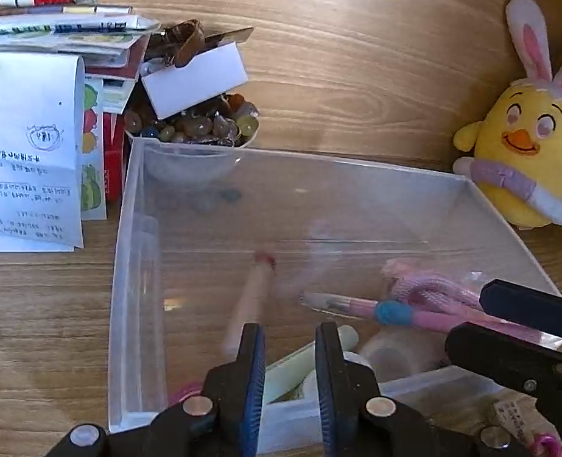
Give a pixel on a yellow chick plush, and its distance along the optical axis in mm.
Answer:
[531, 152], 329 mm

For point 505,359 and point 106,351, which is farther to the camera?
point 106,351

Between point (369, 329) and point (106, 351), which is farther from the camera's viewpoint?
point (369, 329)

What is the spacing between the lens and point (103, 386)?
0.166 meters

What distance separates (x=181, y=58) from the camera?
0.216m

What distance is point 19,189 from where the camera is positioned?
18.1cm

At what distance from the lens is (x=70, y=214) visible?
0.663ft

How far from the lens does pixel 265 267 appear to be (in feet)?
0.807

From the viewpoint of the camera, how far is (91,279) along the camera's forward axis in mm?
213

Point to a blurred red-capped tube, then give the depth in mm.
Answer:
(248,297), 223 mm

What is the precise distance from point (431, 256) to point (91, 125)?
28.5cm

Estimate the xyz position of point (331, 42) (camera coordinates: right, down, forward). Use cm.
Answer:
(4.7, -17.7, 32.4)

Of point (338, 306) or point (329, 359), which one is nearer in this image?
point (329, 359)

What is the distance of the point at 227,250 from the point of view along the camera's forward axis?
0.256 meters

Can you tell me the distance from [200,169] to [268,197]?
51mm

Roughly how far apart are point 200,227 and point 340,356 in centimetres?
17.2

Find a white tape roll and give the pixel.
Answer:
(395,355)

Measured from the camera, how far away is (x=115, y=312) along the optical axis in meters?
0.116

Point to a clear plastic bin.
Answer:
[136, 273]

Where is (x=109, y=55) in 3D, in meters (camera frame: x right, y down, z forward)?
(-0.090, -0.091, 0.167)

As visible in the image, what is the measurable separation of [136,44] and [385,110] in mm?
279

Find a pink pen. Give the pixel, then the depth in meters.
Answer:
(391, 313), 0.193 meters
